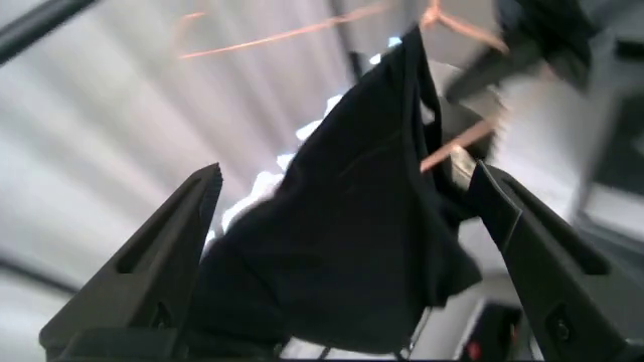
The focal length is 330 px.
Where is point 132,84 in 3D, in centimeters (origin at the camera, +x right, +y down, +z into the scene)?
(-59.6, -30.6, 102.7)

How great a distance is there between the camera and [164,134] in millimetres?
1166

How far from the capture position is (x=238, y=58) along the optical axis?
126.6cm

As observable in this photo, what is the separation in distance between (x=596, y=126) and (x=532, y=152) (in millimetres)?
270

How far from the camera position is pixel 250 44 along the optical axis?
124.3 centimetres

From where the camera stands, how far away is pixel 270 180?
1.660m

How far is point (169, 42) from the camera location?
1060 millimetres

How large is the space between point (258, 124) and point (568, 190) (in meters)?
1.237

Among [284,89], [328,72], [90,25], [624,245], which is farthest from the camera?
[328,72]

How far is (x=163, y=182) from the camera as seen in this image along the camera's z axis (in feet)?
4.034

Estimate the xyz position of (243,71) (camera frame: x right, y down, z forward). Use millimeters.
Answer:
(-310, -439, 1303)

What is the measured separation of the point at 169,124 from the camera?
1.164m

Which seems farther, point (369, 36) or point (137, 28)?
point (369, 36)

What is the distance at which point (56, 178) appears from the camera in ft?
3.171

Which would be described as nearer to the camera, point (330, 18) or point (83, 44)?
point (83, 44)

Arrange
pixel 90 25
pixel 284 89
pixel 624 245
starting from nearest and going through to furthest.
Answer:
pixel 90 25 < pixel 624 245 < pixel 284 89

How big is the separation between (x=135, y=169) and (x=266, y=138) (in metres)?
0.586

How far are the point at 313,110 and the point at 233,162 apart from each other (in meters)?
0.523

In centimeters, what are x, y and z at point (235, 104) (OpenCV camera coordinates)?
(-34.7, -31.8, 133.8)

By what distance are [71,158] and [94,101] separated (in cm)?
18.6

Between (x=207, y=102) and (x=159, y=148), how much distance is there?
24.7 cm

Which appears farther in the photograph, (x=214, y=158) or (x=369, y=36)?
(x=369, y=36)

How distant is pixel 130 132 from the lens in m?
1.078
